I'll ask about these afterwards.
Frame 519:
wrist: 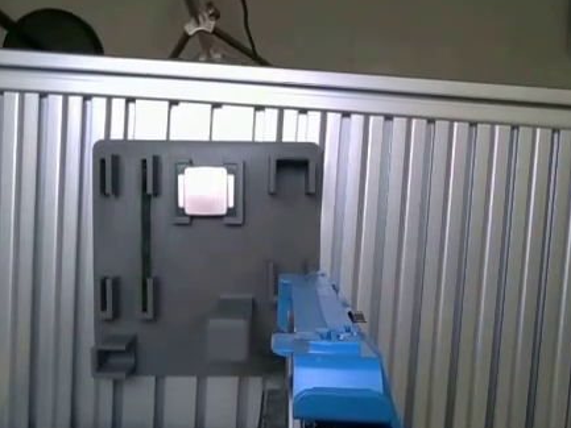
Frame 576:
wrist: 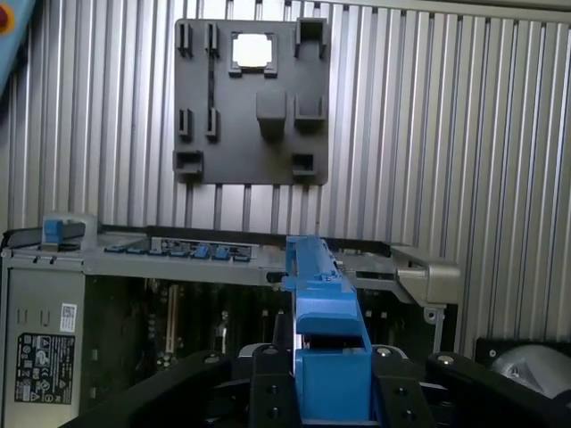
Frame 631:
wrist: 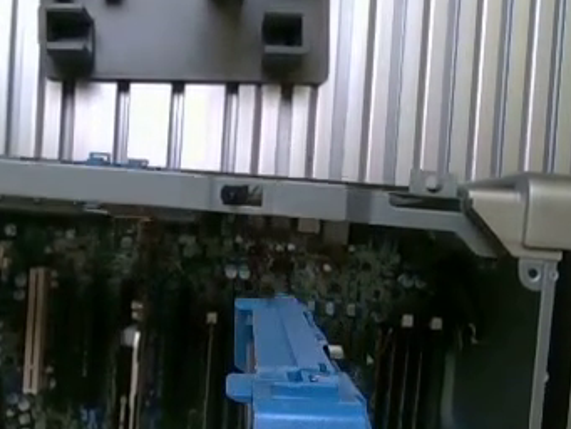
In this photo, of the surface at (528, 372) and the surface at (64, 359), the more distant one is the surface at (64, 359).
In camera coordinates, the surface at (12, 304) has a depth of 0.441m.
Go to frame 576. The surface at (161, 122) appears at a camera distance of 0.469m.
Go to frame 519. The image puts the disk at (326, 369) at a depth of 0.119m.
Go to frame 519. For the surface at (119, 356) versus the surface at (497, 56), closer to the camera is the surface at (119, 356).
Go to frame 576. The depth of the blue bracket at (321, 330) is 0.109m.
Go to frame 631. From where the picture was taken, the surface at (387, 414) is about 0.471m away.
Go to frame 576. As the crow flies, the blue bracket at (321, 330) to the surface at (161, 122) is 0.432m.
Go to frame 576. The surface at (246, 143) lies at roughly 0.471m from the camera.
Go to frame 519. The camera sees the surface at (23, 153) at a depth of 0.466m.
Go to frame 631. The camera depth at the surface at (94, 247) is 0.453m.
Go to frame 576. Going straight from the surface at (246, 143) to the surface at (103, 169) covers 0.193m.
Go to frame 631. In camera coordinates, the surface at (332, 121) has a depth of 0.490m.
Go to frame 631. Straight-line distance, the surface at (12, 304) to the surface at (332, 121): 0.260m.
